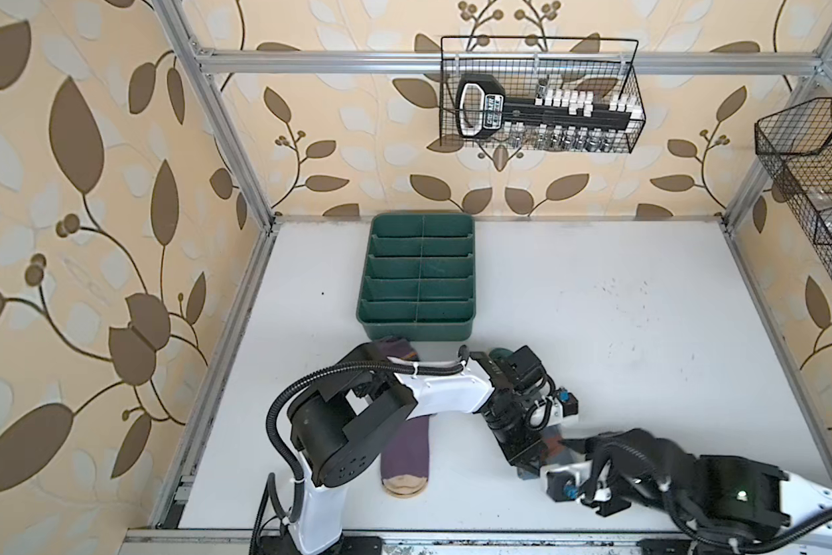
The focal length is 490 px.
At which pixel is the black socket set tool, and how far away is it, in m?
(484, 110), 0.852 m
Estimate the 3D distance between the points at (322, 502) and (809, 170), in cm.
96.3
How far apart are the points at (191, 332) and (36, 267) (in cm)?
36.4
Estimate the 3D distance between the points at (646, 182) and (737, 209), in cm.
24.2
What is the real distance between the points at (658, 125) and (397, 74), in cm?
56.3
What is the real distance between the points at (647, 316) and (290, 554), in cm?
78.9
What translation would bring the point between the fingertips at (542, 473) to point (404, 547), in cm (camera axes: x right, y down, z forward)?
-22.7, 9.2, -5.9
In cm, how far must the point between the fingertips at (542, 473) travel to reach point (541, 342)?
30.2
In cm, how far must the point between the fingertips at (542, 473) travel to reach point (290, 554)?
40.6
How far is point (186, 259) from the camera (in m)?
0.95
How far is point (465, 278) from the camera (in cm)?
102.4
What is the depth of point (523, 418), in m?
0.79
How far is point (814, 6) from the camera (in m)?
0.86
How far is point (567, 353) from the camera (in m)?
1.04
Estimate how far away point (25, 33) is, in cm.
60.6
